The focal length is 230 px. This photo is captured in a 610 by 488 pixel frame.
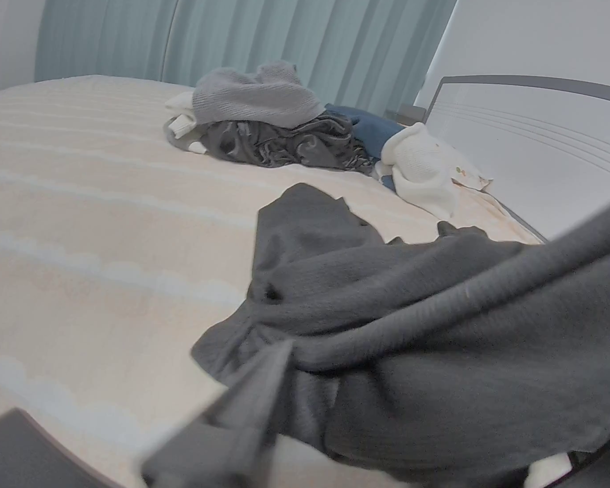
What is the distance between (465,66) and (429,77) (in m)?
0.41

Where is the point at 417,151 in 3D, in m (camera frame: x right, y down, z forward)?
(0.170, -0.142, 0.308)

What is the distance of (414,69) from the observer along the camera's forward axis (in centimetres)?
115.9

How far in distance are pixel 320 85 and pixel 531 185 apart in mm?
1300

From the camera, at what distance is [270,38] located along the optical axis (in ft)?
3.57

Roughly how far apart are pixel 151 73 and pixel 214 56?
47.6 centimetres

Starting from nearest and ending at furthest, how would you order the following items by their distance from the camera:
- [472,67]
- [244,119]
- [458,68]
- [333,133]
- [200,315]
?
[200,315] → [244,119] → [333,133] → [472,67] → [458,68]

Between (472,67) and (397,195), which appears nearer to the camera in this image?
(397,195)

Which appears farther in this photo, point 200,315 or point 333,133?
point 333,133

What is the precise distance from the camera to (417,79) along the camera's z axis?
119.6 cm

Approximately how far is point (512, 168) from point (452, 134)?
1.311 feet

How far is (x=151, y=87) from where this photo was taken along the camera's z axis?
2.347 ft

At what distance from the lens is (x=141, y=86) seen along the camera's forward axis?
27.35 inches

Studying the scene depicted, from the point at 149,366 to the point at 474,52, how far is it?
1.41 meters

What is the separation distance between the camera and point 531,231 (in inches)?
16.30

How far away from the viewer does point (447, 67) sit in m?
0.91

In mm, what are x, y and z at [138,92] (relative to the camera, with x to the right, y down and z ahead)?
(-569, -483, 583)

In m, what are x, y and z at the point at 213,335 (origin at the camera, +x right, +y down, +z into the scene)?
(-0.042, 0.042, 0.099)

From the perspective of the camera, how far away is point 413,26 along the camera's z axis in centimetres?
98.2

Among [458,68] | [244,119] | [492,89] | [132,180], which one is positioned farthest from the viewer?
[458,68]

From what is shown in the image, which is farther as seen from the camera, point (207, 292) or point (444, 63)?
point (444, 63)

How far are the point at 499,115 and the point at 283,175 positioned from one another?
2.627 feet

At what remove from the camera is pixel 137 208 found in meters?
0.16
